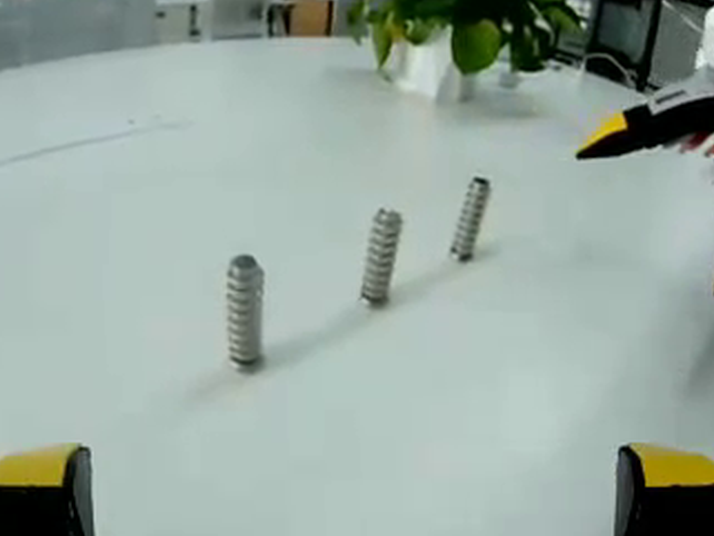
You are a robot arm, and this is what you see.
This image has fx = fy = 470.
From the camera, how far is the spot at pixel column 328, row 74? 78.8 cm
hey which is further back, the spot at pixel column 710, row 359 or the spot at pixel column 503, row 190 the spot at pixel column 503, row 190
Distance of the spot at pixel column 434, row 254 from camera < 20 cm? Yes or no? no
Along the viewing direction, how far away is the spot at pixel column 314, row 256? 30.6 cm
